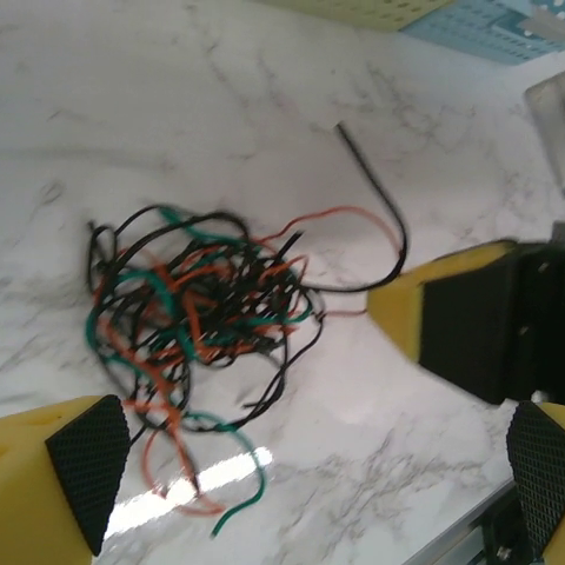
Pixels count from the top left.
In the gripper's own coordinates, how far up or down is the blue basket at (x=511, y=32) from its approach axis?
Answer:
69 mm up
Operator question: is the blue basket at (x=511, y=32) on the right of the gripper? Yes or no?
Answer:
Yes
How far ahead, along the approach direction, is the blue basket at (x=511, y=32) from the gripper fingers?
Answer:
~371 mm
